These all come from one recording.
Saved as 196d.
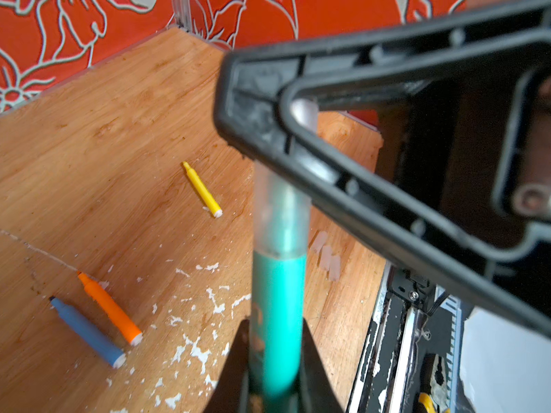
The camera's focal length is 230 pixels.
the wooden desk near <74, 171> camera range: 374 mm
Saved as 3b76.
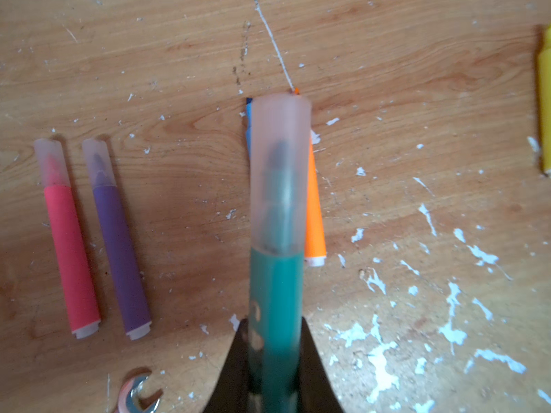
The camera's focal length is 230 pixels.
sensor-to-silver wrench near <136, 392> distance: 151 mm
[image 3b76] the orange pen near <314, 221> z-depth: 159 mm
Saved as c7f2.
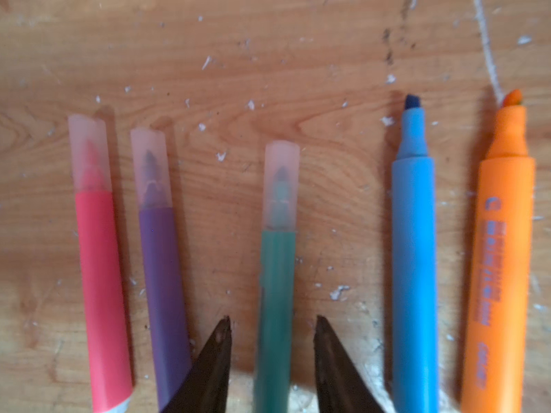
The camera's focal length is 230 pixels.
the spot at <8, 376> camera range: 124 mm
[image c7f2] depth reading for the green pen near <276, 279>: 98 mm
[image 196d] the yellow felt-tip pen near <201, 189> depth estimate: 387 mm
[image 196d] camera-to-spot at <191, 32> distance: 686 mm
